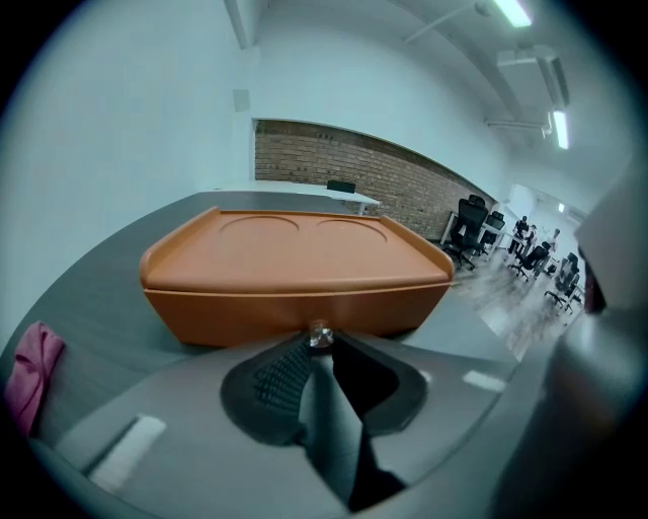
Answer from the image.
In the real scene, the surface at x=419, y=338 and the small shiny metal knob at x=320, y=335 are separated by 11.3 cm, point to point.
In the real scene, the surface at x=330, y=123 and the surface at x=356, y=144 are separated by 42.3 cm, point to point.
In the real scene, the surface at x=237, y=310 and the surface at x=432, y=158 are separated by 268.0 cm, point to point.
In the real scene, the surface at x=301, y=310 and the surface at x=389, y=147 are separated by 227.3 cm, point to point.
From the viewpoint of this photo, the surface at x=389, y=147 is 160.6 cm away.
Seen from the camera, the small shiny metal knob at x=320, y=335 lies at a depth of 10.0 cm.
